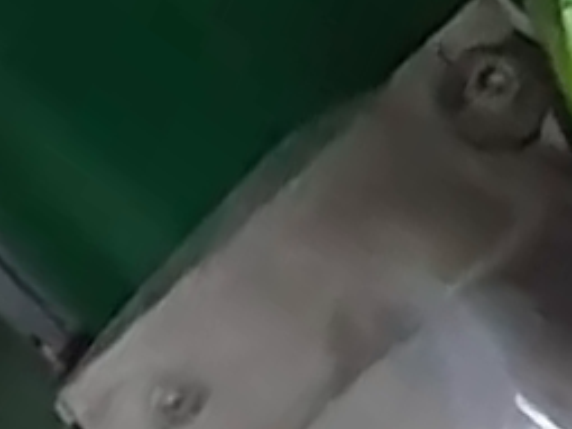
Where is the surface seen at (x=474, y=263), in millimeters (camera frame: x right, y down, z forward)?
(36, 9, 298)

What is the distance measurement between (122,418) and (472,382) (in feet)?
0.21

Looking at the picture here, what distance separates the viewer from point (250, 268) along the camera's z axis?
301 millimetres

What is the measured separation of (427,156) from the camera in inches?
12.00

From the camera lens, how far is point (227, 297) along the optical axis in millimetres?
302

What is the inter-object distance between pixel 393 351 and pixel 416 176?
1.46 inches

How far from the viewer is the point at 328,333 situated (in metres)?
0.29

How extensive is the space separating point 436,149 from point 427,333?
3.8cm

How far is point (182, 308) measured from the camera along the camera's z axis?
0.990 ft

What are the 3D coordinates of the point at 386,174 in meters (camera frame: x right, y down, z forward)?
(0.020, -0.008, 0.305)

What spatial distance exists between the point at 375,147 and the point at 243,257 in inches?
1.32

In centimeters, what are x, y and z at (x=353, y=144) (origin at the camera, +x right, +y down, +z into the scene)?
(1.3, -1.4, 30.6)

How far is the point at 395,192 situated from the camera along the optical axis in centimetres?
30.4

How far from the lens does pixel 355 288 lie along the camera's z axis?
0.975 feet

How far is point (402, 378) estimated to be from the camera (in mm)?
287

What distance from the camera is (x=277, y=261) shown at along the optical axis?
0.30 metres

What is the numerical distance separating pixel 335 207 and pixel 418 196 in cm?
1.6
